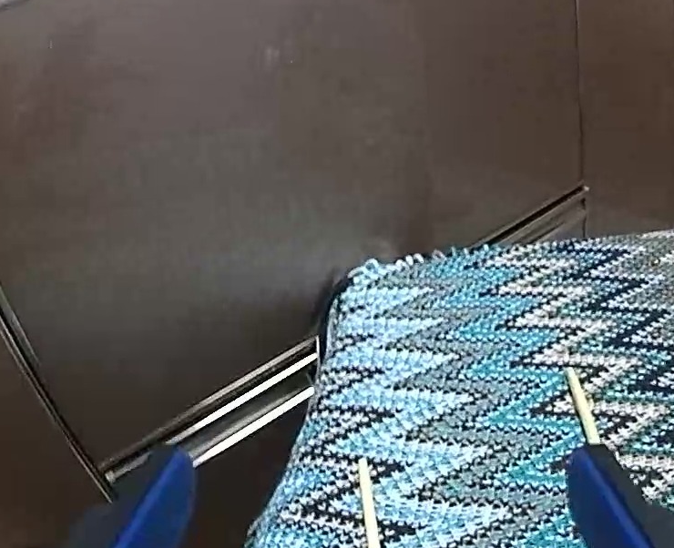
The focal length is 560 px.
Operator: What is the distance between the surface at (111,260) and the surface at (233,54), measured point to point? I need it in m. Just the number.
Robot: 0.144
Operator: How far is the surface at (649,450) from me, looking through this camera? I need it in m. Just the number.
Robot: 0.233
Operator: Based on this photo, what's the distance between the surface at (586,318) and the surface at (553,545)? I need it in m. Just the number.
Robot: 0.165
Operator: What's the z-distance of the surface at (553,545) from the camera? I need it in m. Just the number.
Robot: 0.206
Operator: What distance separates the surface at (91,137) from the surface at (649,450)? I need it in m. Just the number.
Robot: 0.338
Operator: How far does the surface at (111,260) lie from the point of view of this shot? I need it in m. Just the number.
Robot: 0.319
